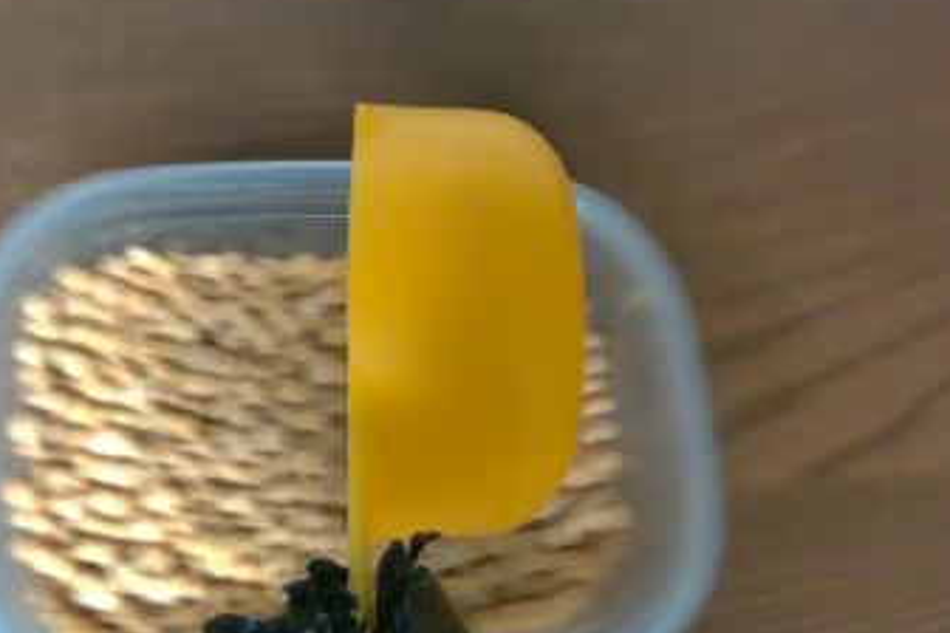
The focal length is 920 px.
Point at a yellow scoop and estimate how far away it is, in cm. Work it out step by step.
Position in the image: (467, 244)
Endpoints: (349, 358), (581, 358)
Span in the image = 581 - 349 = 232 px
Physical span ≈ 2.8 cm
Depth = focal length × physical span / span in the image = 920 × 2.8 / 232 = 11.1 cm
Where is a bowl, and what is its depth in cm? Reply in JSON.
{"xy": [267, 207], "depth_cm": 21.1}
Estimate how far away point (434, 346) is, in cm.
10.6
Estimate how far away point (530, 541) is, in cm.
21.6
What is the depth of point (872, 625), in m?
0.27
